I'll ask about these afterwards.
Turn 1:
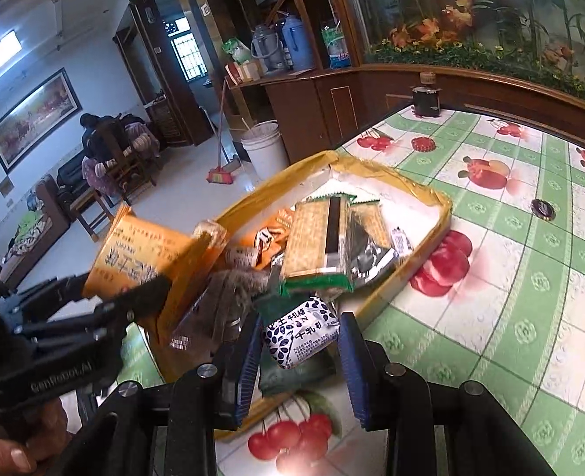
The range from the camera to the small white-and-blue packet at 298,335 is 12.1 cm.
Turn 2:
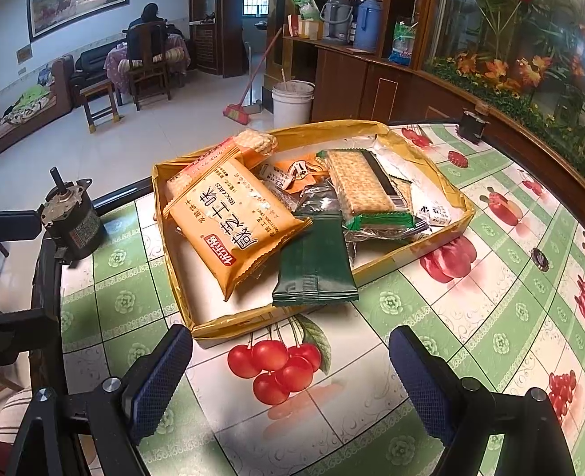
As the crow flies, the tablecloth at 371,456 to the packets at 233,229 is 18.0 cm.
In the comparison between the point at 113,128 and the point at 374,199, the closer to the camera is the point at 374,199.
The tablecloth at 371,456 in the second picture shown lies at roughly 12.8 cm from the camera.
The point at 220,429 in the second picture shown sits 13.7 cm from the camera.
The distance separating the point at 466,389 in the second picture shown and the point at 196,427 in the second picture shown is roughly 15.6 cm.
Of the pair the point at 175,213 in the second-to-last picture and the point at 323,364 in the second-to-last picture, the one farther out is the point at 175,213 in the second-to-last picture.
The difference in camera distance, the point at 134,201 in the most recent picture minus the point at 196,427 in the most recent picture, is 13.7 cm.
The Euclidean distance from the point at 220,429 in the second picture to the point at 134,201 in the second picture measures 25.0 cm.
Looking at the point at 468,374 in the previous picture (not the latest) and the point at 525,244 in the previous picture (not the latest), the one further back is the point at 525,244 in the previous picture (not the latest).
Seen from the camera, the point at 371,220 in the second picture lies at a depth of 18.8 cm.
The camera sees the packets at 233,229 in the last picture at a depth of 18.4 cm.
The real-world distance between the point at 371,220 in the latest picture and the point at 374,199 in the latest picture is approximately 1.7 cm.
